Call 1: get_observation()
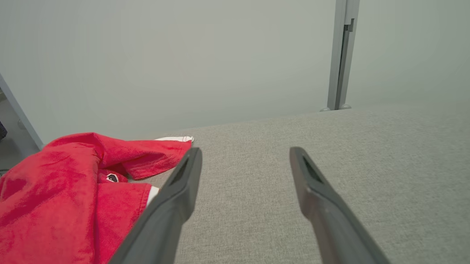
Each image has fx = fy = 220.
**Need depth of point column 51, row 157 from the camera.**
23.8 centimetres

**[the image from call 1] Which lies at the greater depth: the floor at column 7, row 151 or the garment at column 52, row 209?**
the floor

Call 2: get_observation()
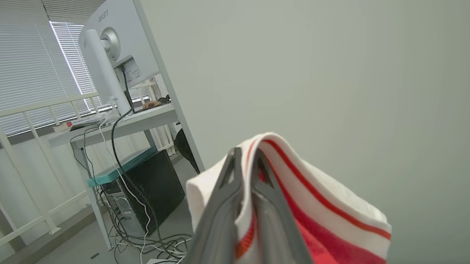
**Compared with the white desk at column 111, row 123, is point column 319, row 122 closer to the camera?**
yep

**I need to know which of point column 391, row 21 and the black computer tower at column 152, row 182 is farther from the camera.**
the black computer tower at column 152, row 182

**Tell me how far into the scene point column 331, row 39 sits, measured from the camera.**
47.5 centimetres

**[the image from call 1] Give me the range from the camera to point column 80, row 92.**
68.5 centimetres

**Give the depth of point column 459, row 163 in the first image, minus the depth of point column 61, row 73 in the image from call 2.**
-169.5 centimetres

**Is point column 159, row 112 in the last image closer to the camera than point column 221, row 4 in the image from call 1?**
nope

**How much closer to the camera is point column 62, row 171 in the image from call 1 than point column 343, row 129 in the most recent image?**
29.3 centimetres

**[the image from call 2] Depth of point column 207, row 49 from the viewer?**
60.3 centimetres

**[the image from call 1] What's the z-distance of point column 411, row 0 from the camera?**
57.1 centimetres

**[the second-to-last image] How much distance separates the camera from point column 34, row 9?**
57.0 centimetres

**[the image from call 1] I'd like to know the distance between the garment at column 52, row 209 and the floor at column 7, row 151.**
134.1 centimetres

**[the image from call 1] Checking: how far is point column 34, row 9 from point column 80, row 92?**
22.7 centimetres

